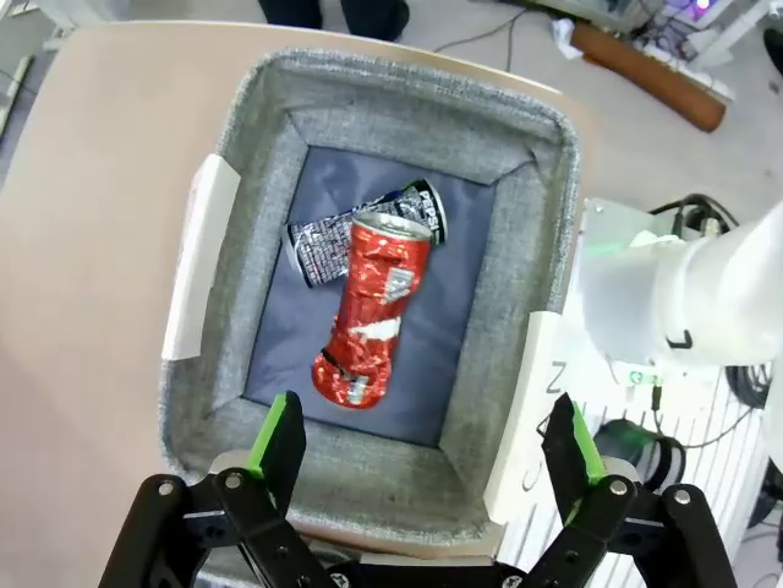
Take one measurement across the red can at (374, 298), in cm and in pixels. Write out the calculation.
Actual span ~ 13.1 cm
Edges: (344, 406), (397, 217)
Apparent span = sqrt((397 - 344)**2 + (406 - 217)**2) = 196 px
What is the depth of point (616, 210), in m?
0.480
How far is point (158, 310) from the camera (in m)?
0.346
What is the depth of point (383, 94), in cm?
28.5
